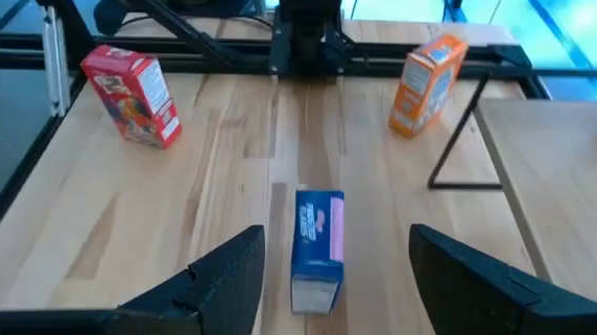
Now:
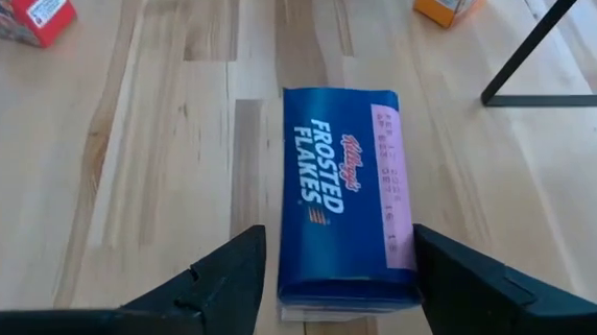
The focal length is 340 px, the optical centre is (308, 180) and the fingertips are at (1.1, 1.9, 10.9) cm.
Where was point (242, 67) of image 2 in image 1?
[277, 162]
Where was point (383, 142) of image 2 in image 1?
[334, 214]
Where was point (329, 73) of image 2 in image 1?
[330, 167]
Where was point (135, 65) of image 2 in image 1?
[214, 160]
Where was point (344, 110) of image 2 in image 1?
[320, 200]
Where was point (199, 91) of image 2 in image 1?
[251, 176]
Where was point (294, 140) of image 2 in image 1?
[299, 212]
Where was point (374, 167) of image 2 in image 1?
[329, 223]
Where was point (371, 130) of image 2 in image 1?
[329, 208]
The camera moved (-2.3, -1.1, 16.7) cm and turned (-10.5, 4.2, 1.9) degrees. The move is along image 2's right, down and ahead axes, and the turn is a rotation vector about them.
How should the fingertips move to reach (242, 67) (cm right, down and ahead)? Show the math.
Match in image 1: (277, 162)
Lens distortion: small, but the parallax is too slight for a reliable depth
Depth ≈ 28.0 cm
Right of the camera = (x − centre x) × depth / focal length = (242 − 308) × 28.0 / 340 = -5.4 cm
Down from the camera = (y − centre y) × depth / focal length = (67 − 180) × 28.0 / 340 = -9.3 cm
Offset = (right, down, depth) − fingertips = (-5.4, -9.3, 28.0) − (1.1, 1.9, 10.9) = (-6.5, -11.2, 17.1) cm
Would the fingertips close on that exact spot? no
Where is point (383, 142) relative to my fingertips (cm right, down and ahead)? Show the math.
Match in image 1: (334, 214)
Lens distortion: small
Corrected for the turn = (334, 214) rotated by (10.5, -4.2, -1.9) degrees = (309, 151)
Shift in x = 309 − 383 = -74 px
Pixels from centre = 309 − 308 = 1 px
Depth = (focal length × move right − pixels from centre × move ahead) / shift = (340 × (-2.3) − 1 × 16.7) / (-74) = (-782 − 16.7) / (-74) = -798.7 / (-74) = 10.8 cm
Right of the camera = (x − centre x) × depth / focal length = (383 − 308) × 10.8 / 340 = 2.4 cm
Down from the camera = (y − centre y) × depth / focal length = (142 − 180) × 10.8 / 340 = -1.2 cm
Offset = (right, down, depth) − fingertips = (2.4, -1.2, 10.8) − (1.1, 1.9, 10.9) = (1.3, -3.1, -0.1) cm
Would the fingertips close on that exact spot? no
